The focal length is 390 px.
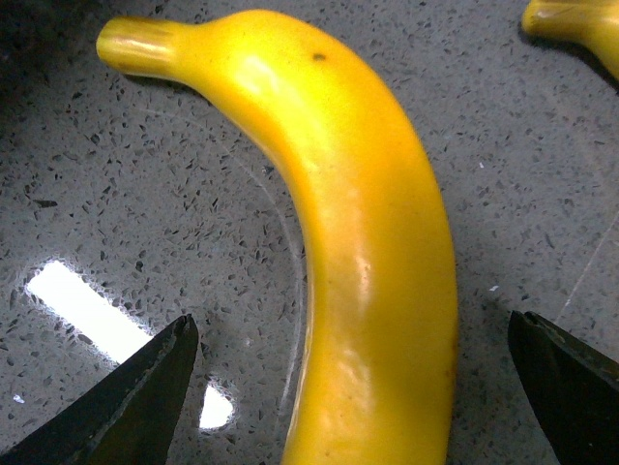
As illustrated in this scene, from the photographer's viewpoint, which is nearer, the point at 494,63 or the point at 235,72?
the point at 235,72

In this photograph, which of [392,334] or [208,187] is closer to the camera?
[392,334]

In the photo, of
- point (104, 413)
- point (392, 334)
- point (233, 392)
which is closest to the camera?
point (104, 413)

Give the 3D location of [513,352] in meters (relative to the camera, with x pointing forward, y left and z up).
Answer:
(0.102, -0.054, -0.031)

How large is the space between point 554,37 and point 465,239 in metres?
0.089

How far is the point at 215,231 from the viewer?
4.93 inches

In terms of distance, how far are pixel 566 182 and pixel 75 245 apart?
0.565ft

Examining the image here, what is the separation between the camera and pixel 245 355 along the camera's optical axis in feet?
0.389

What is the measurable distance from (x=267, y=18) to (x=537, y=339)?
0.359 feet

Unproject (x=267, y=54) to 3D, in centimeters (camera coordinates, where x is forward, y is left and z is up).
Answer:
(10.3, 1.1, 4.9)

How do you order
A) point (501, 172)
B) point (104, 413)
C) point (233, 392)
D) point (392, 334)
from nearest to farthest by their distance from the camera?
point (104, 413) → point (392, 334) → point (233, 392) → point (501, 172)

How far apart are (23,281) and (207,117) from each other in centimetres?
7.7

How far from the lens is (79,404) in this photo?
6.7cm

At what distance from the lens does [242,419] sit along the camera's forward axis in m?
0.115

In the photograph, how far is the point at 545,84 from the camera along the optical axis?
0.151 metres

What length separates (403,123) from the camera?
100 millimetres

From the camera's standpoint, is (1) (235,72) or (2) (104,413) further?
(1) (235,72)

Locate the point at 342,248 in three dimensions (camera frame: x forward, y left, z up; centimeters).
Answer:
(9.1, -0.8, -0.3)

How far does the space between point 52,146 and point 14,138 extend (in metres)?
0.012

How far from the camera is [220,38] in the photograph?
108 mm

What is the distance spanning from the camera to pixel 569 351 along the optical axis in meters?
0.079

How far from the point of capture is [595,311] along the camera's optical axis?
133mm

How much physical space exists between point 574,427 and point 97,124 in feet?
0.512
